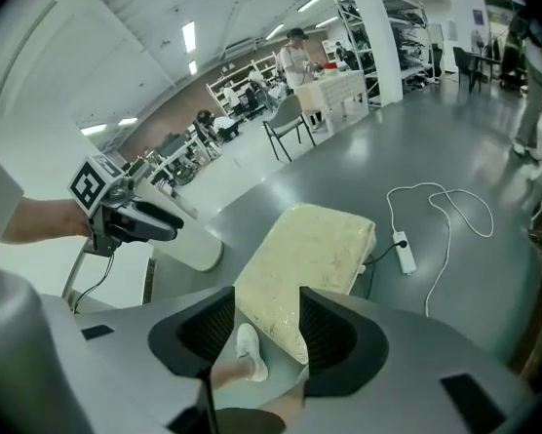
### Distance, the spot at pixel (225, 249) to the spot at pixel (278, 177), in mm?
Around 761 mm.

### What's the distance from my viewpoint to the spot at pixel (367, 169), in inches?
Maybe 36.1 in.

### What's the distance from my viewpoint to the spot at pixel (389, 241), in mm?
I'd say 604 mm.

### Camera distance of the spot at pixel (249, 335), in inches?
Its depth is about 22.5 in.

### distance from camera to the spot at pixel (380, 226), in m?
Estimated at 0.666 m.

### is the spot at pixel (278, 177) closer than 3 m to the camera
yes

